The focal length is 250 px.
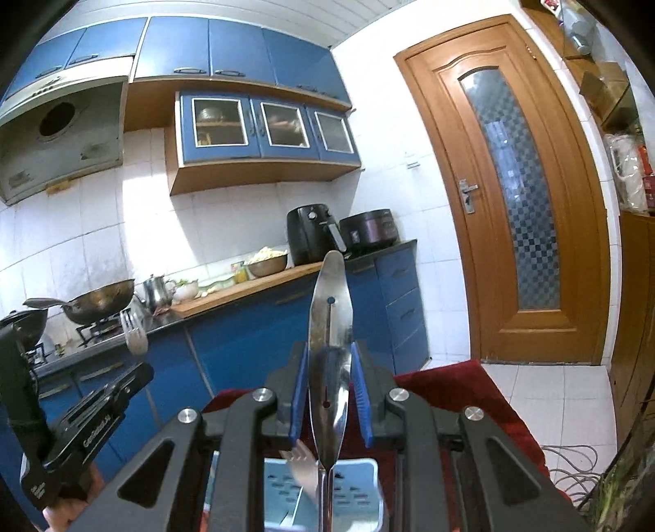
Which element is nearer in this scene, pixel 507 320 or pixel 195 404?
pixel 195 404

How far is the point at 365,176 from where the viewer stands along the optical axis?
1.491 meters

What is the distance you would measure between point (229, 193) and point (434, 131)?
116.1cm

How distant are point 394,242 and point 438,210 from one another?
320 mm

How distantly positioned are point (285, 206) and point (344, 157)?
465 millimetres

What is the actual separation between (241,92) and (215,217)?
663 mm

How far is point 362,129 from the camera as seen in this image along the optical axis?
1381 mm

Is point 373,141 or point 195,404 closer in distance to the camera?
point 195,404

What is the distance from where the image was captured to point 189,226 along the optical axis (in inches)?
41.64

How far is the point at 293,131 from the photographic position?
3.685 ft

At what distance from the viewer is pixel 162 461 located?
0.047m

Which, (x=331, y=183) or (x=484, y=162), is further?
(x=331, y=183)

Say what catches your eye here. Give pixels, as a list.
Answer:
- grey extractor hood [60,135]

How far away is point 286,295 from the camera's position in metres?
0.824

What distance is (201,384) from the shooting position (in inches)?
23.86

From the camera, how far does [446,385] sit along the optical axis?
0.363 meters

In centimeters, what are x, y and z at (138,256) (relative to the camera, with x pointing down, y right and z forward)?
(-12.2, -84.5, 88.6)

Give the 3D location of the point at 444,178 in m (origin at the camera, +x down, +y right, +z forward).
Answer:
(-0.561, 0.617, 1.144)
